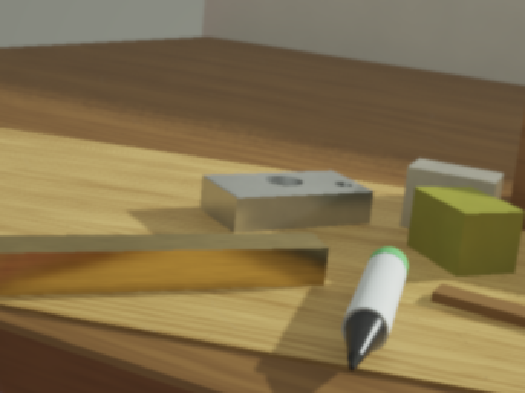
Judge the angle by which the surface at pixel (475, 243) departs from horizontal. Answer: about 90 degrees
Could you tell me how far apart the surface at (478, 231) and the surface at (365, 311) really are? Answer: about 11.0 cm
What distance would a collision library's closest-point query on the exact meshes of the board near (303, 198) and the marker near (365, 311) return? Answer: about 7.3 cm
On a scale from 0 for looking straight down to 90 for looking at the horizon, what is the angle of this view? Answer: about 75 degrees
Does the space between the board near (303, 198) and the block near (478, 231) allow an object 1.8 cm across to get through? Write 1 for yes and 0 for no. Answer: 1
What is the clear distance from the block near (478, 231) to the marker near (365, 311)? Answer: about 3.2 cm
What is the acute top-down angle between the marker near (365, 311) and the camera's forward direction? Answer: about 13 degrees
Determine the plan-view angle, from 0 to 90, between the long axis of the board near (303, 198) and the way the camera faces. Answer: about 61 degrees
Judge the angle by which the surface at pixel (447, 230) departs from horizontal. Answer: about 90 degrees
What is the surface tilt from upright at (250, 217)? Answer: about 0 degrees
